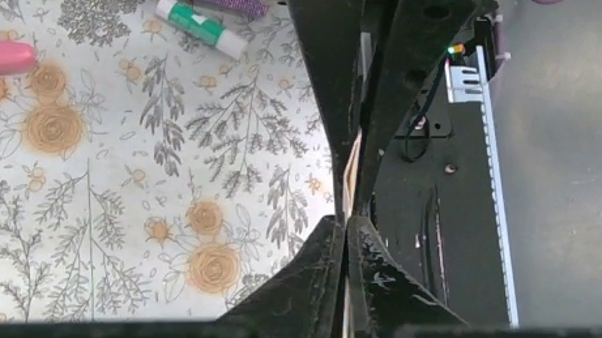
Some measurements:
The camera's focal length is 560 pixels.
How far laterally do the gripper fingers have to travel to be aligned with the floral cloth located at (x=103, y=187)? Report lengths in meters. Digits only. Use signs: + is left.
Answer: +0.200
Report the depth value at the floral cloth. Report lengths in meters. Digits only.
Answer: 0.451
